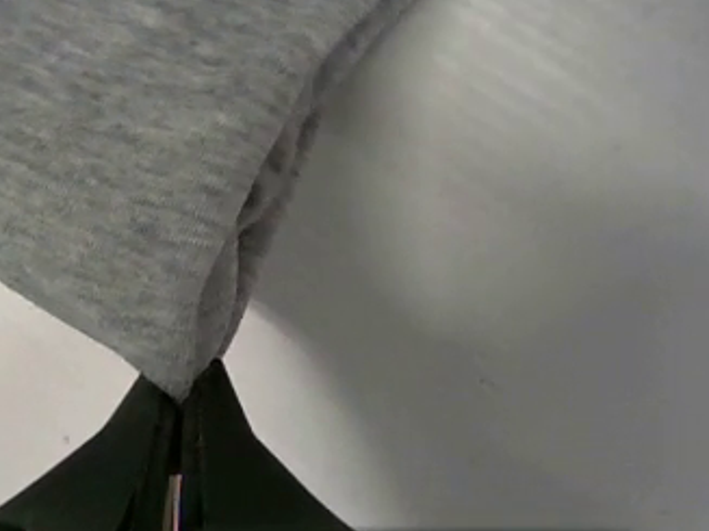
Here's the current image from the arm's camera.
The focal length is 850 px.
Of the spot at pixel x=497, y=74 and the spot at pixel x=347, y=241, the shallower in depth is the spot at pixel x=497, y=74.
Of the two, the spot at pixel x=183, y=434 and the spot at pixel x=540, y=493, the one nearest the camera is the spot at pixel x=183, y=434.
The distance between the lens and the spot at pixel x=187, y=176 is sixteen centimetres.
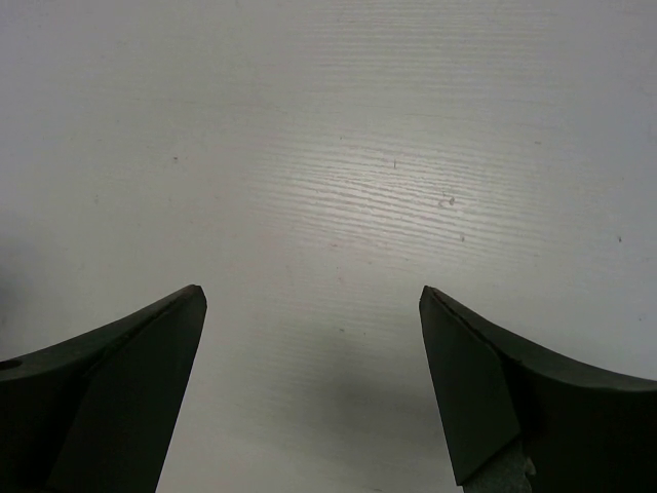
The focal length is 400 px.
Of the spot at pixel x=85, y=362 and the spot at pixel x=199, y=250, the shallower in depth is the spot at pixel x=85, y=362.
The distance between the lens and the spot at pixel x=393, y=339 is twenty-four centimetres.
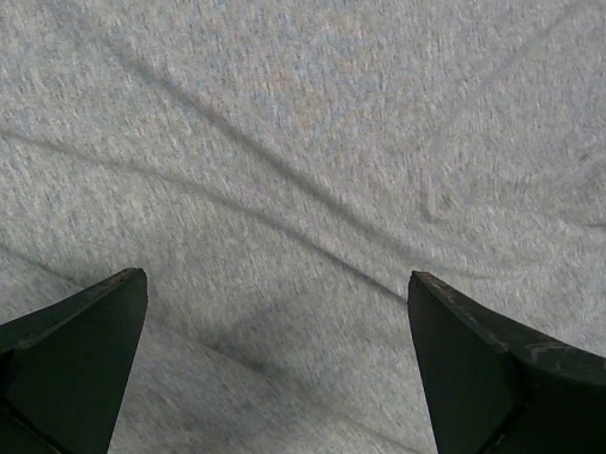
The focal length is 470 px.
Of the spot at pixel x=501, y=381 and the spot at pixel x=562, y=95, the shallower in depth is the spot at pixel x=501, y=381.
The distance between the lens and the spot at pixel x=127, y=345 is thirteen centimetres.
